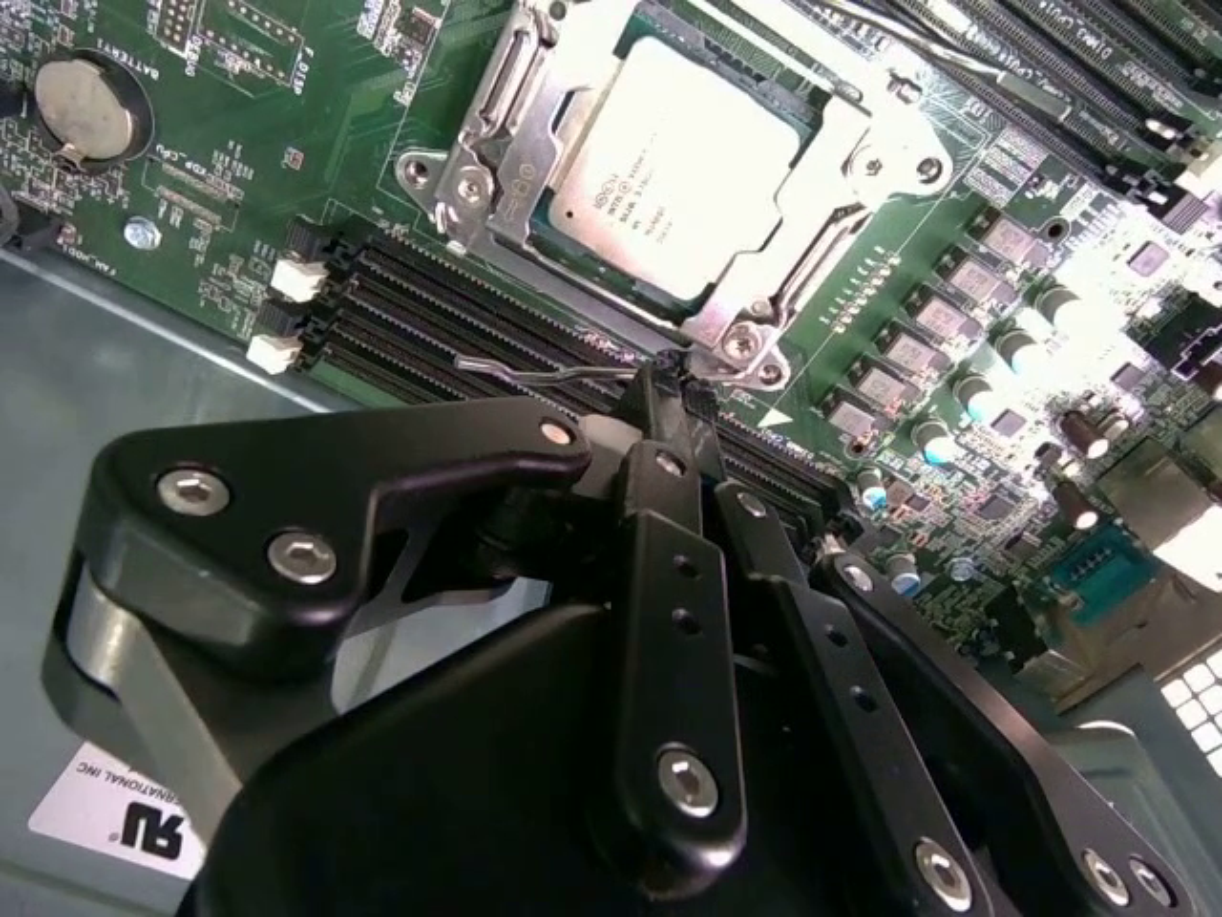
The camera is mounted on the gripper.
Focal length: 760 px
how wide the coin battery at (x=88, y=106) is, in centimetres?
2.3 centimetres

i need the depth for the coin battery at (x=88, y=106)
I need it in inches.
6.2 inches

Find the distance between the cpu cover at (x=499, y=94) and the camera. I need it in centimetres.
15.0 centimetres

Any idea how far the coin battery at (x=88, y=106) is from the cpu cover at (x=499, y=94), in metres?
0.087 metres

